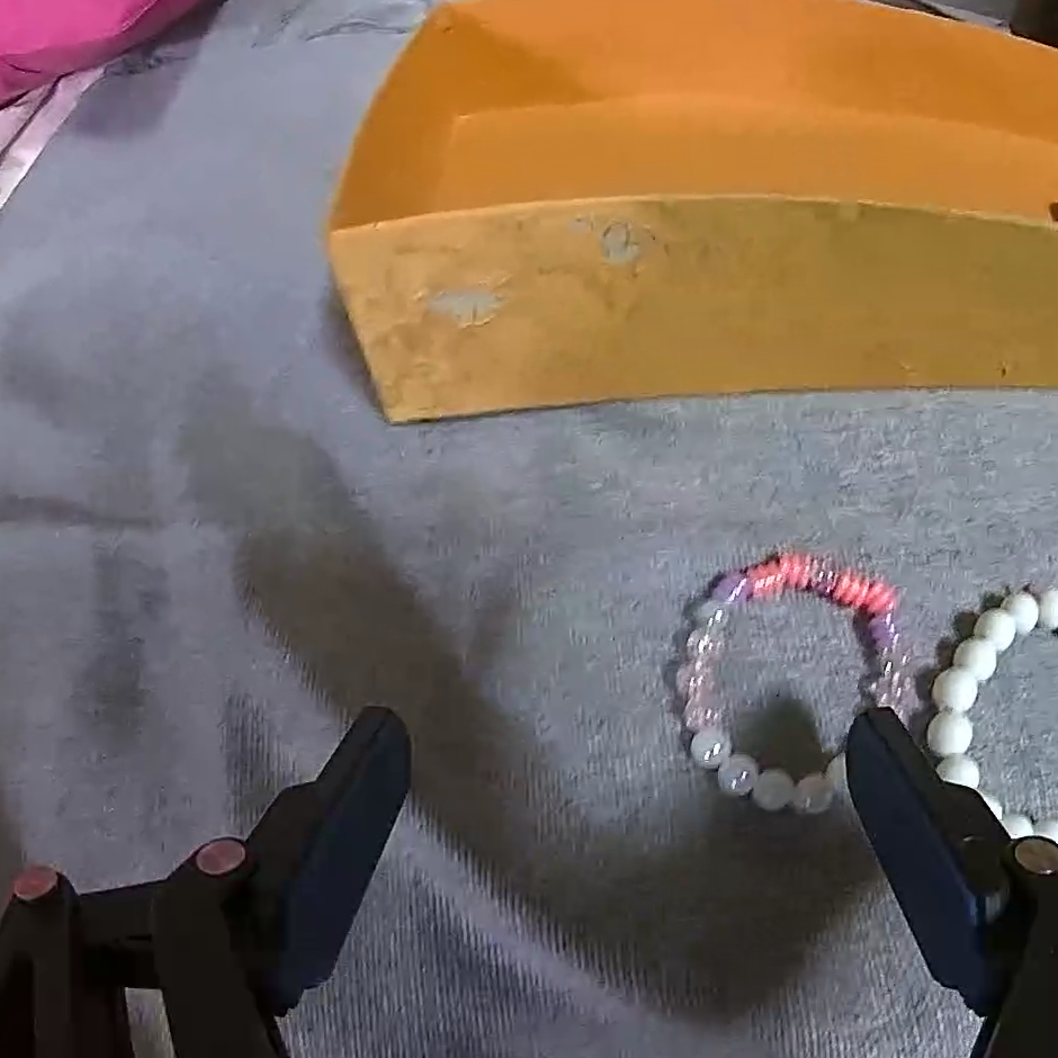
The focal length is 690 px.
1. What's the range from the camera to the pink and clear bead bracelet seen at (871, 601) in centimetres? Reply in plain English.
14.3 cm or so.
